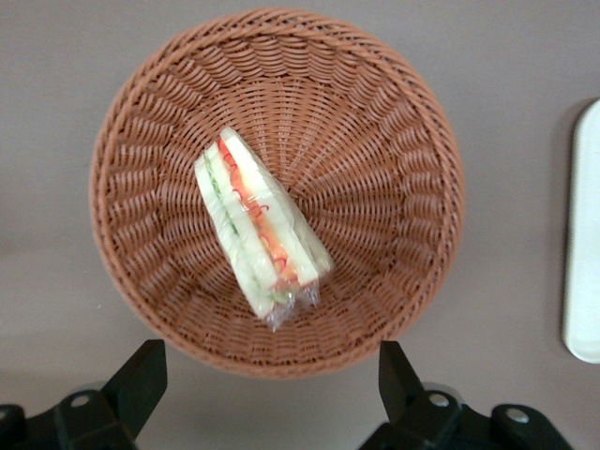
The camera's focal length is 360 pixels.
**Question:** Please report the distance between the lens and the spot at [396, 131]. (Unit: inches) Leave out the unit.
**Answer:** 11.7

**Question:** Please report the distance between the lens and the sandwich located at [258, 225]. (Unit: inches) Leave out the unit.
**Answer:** 9.5

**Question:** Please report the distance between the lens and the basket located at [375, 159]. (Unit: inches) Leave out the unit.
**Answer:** 12.4

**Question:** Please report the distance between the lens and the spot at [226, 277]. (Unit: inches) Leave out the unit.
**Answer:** 13.5

